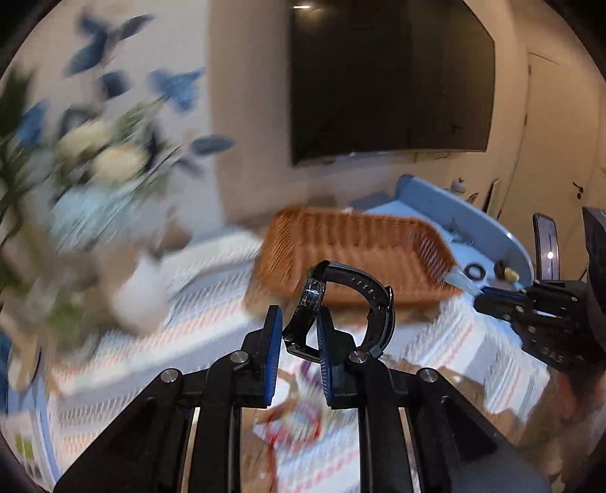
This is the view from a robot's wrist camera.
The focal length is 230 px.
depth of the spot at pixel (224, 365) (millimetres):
73
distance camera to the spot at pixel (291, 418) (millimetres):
205
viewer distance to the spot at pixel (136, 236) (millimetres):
326
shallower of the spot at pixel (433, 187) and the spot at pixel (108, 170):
spot at pixel (108, 170)
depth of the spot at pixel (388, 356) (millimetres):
260
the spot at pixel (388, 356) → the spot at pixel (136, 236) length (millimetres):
429
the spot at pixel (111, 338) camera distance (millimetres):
256
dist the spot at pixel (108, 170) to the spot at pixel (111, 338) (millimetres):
267
